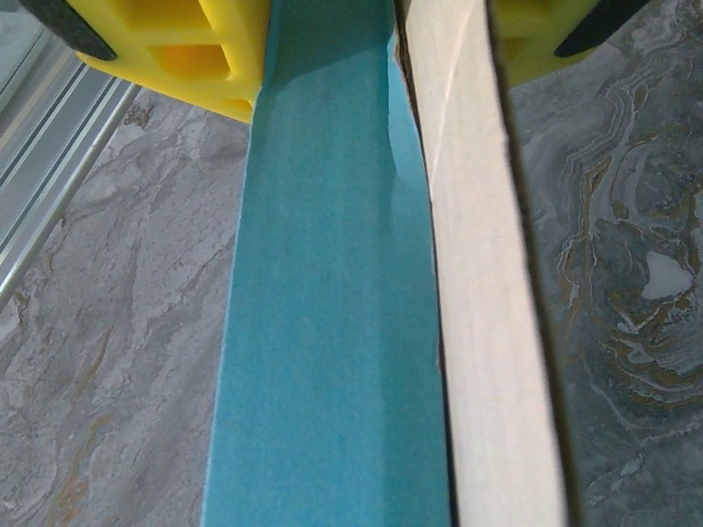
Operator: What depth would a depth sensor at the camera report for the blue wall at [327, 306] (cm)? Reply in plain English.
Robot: 5.6 cm or so.
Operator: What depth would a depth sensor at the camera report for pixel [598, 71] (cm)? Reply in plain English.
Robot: The depth is 21.9 cm.
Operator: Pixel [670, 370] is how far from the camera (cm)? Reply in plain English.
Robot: About 16.3 cm from the camera.
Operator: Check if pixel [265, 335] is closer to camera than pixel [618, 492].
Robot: Yes
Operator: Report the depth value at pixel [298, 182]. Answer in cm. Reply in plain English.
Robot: About 6.2 cm.
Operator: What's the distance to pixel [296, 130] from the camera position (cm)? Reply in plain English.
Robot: 6.5 cm or so.
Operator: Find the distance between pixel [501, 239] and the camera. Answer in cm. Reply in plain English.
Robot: Depth: 3.9 cm.
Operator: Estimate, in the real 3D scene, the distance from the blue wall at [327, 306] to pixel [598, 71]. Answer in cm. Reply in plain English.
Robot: About 23.4 cm apart.
